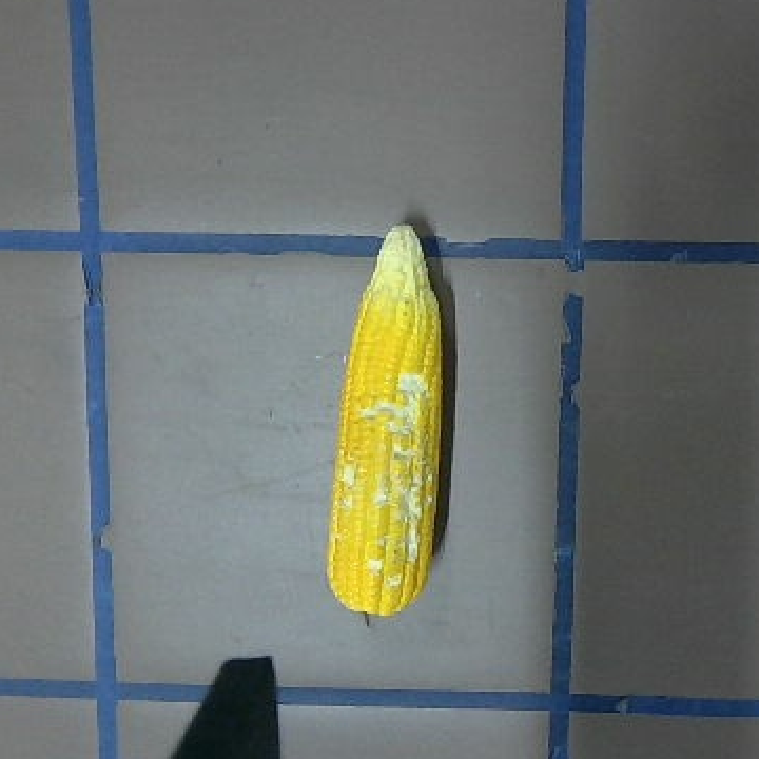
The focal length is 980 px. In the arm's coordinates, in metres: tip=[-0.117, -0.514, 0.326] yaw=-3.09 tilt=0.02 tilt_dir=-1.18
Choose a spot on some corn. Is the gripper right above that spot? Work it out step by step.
Corn: at (384, 500)
Going straight down, the gripper lands at: (525, 379)
Error right in the picture ≈ -0.067 m
Error up in the picture ≈ -0.049 m
Picture right, in the arm's axes = (cos(yaw), sin(yaw)) = (cos(-3.09), sin(-3.09)) = (-0.999, -0.052)
Picture up, in the arm's axes = (-sin(yaw), cos(yaw)) = (0.052, -0.999)
Move = error right * picture right + error up * picture up = -0.067 * (-0.999, -0.052) + (-0.049) * (0.052, -0.999) = (0.064, 0.052) m
Target = tip + move = (-0.117, -0.514) + (0.064, 0.052) = (-0.053, -0.462) m
Length of the move = sqrt(0.064^2 + 0.052^2) = 0.082 m
Lined up (within 0.02 m)? 0.082 >= 0.02, so no
